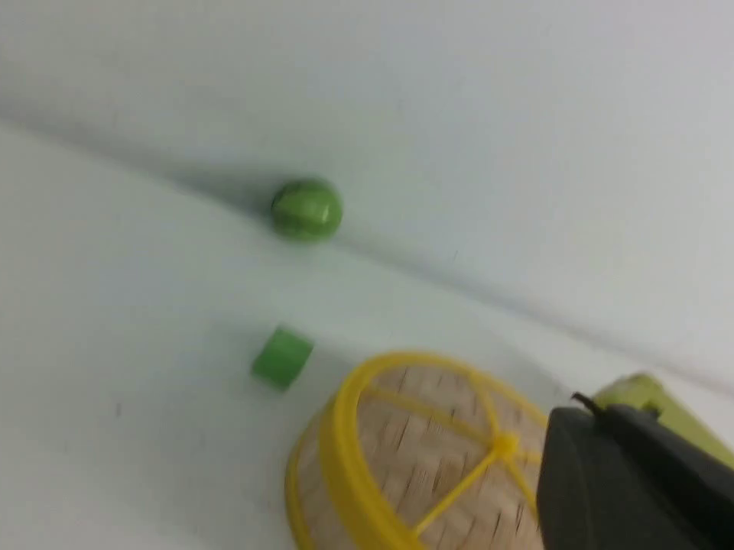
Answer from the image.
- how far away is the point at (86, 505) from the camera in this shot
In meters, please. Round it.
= 0.40
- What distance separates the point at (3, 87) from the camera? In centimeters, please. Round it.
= 66
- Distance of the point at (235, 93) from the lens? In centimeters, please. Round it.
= 68
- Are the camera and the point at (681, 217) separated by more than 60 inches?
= No.
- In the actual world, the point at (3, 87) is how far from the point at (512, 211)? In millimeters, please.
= 548
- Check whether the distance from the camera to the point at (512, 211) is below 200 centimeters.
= Yes.
